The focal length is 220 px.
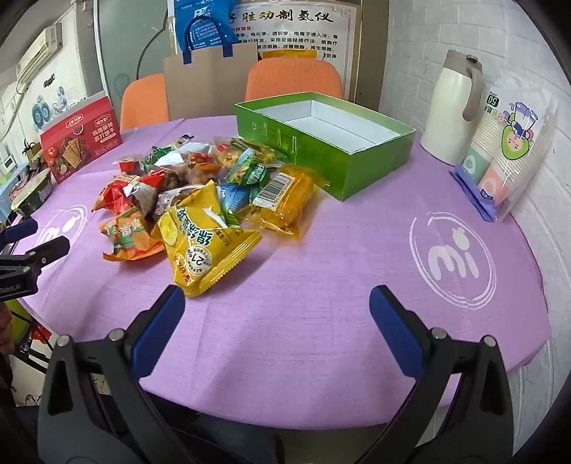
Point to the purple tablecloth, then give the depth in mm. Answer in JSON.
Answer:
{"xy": [303, 286], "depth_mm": 191}

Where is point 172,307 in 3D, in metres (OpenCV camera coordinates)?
(-0.049, 0.039, 0.091)

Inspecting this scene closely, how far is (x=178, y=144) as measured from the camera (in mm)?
350

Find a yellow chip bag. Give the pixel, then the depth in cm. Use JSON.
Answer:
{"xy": [203, 243], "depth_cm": 17.1}

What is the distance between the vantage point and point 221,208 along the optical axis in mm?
229

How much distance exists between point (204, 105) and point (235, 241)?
33.94 inches

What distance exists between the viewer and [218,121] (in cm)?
49.9

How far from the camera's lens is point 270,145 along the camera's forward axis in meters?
0.345

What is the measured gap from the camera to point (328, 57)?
2.688 ft

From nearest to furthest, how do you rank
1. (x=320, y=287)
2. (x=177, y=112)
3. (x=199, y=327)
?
(x=199, y=327) < (x=320, y=287) < (x=177, y=112)

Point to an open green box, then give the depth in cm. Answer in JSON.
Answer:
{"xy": [321, 143], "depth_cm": 24.6}

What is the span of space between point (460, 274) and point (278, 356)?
0.717 ft

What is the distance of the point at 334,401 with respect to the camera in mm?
118

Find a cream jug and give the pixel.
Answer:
(453, 107)

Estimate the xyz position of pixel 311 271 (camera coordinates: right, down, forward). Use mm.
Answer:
(34, 44, 201)

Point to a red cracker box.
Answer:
[82,139]

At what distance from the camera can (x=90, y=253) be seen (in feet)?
0.702

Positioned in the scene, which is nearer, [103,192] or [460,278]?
[460,278]

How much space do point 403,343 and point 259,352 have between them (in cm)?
11.6

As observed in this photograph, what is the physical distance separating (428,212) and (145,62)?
1.501 metres

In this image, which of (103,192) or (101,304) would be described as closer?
(101,304)

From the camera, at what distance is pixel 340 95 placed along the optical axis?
67.0 cm
